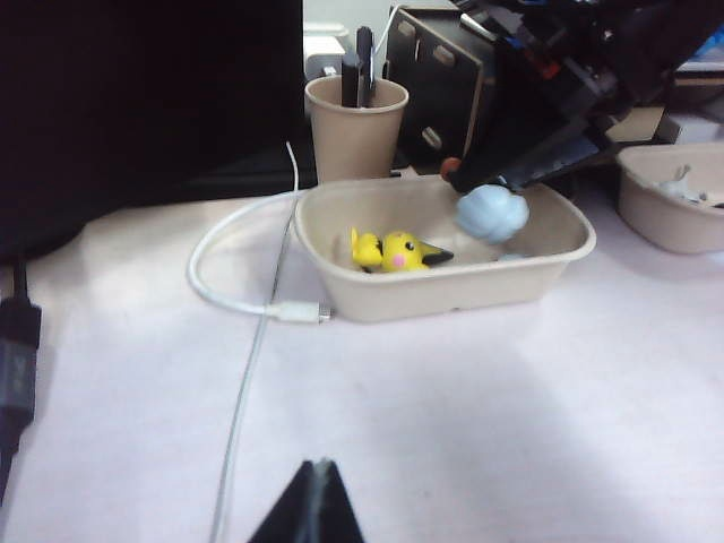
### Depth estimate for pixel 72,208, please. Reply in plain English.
From where the picture was taken, pixel 72,208 is about 11.3 in away.

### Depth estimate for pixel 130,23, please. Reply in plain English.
From where the picture was taken, pixel 130,23 is about 10.3 in away.

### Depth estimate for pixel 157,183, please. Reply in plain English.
From where the picture was taken, pixel 157,183 is about 12.6 in away.

